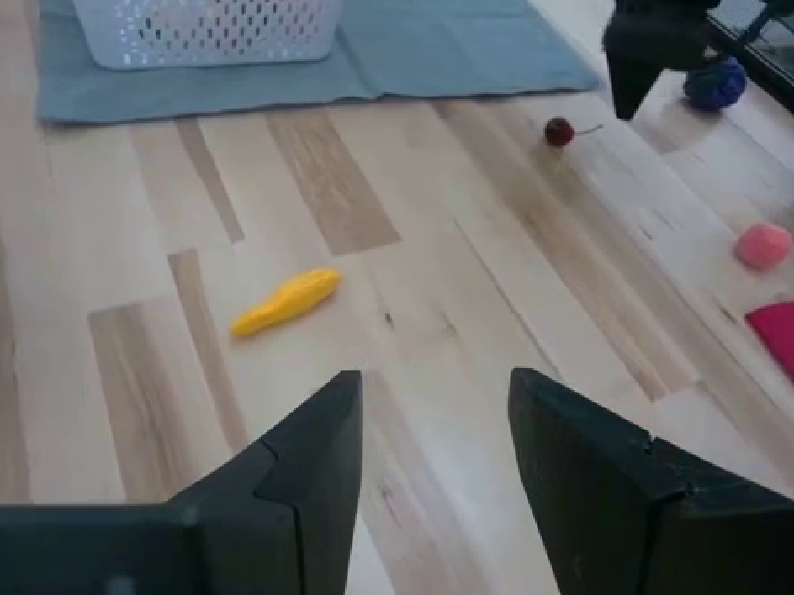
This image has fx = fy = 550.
The separation between the fingertips and the dark red fruit measures 37 cm.
The separation between the fingertips and the small pink ball measures 38 cm.
